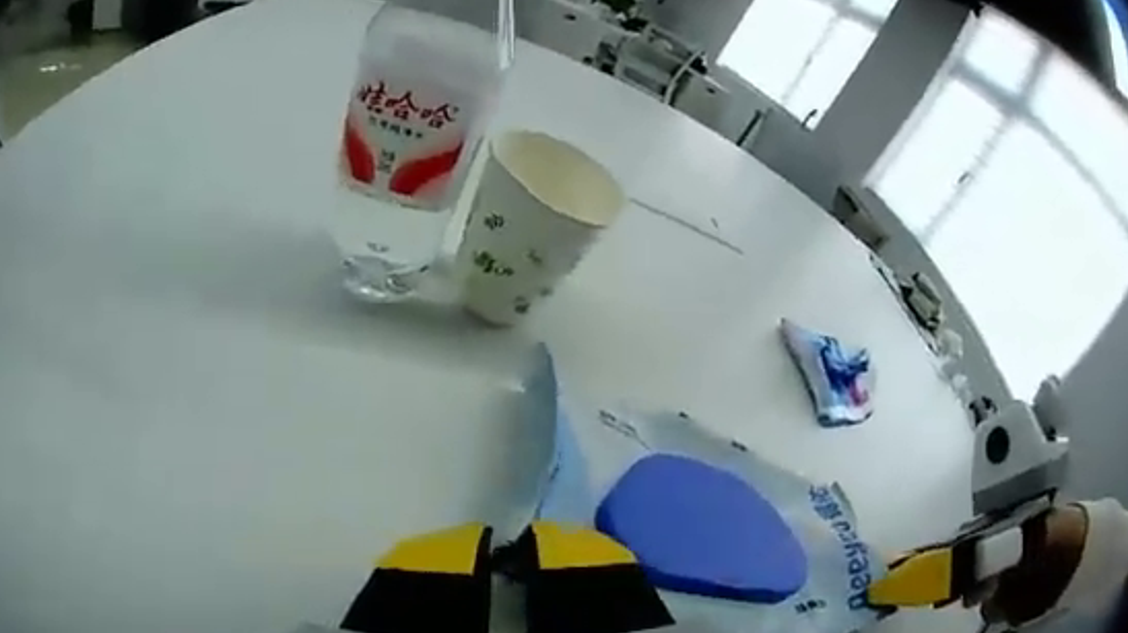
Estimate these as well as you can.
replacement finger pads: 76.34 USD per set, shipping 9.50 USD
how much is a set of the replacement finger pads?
A set of replacement finger pads costs 76.34 USD.
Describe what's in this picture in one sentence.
A wrist-camera view of a white table with a clear water bottle, a patterned paper cup, a small blue-and-pink pack and a larger pale blue wipes pack near yellow-and-black gripper fingers.
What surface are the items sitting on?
A white tabletop
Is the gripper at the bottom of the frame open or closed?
Closed, or nearly so
How wide is the paper cup seen at [533, 221] where the fingers would close on it?
53 millimetres
Out of the blue-and-white wipes packet seen at [702, 524] and the small blue tissue pack seen at [830, 368], which one is the farther away?
The small blue tissue pack
